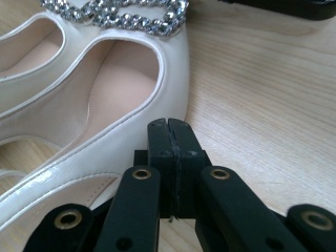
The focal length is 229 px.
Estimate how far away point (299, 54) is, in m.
0.143
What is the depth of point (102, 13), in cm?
15.6
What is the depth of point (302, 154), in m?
0.123
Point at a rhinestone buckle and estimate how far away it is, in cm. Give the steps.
Location: (115, 13)
Edges: (63, 18), (185, 18)
Apparent span = 185 - 63 = 122 px
Physical span ≈ 8.4 cm
Distance = focal length · physical span / apparent span = 229 · 8.4 / 122 = 15.8 cm
